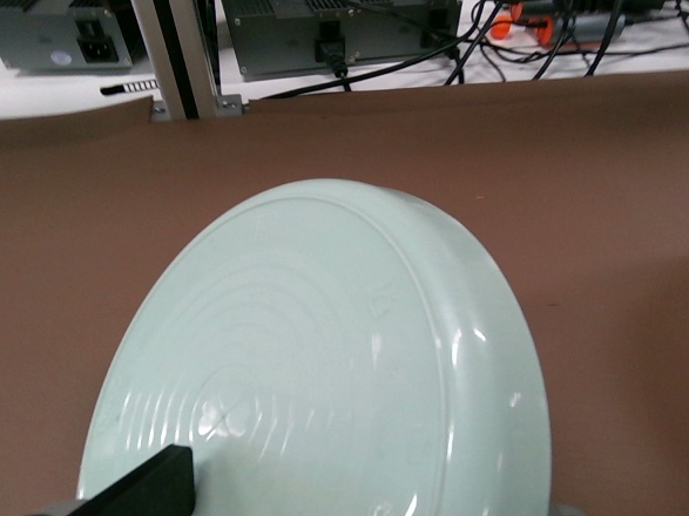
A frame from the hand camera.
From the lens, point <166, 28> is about 33.3 centimetres away.
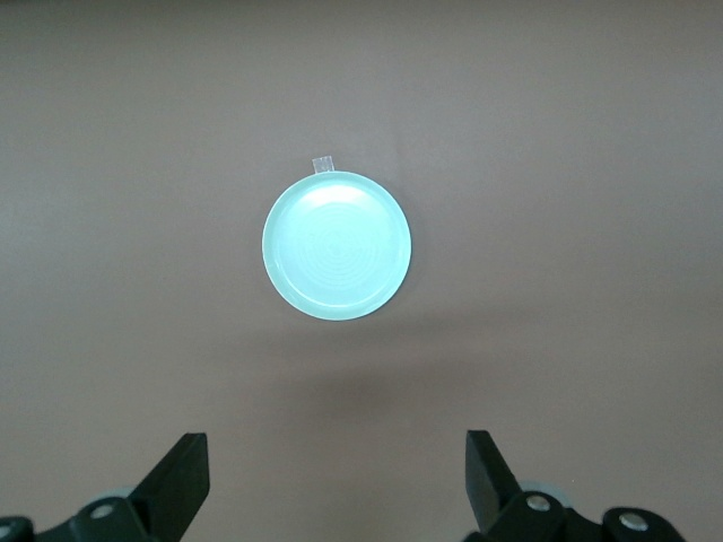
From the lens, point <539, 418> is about 56.8 centimetres away.
